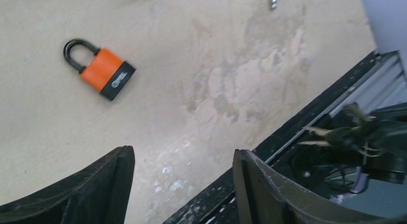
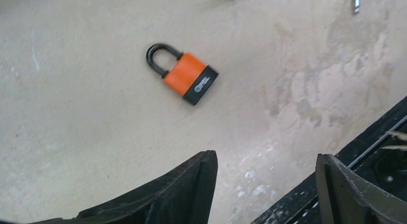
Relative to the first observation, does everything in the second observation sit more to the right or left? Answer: right
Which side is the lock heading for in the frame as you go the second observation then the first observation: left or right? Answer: left
